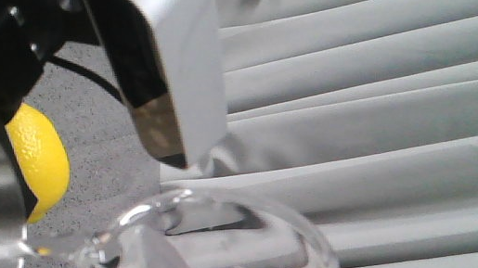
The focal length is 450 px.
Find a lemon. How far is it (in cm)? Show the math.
Pixel: (40, 152)
Edge pixels: (27, 105), (52, 206)
Size in pixels = √((52 - 27)² + (206 - 105)²) = 104 px
Actual size ≈ 7.2 cm
Depth = focal length × actual size / size in pixels = 450 × 7.2 / 104 = 31.2 cm
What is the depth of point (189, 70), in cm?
11.5
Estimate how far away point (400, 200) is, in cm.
66.4
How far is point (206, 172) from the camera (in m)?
0.78
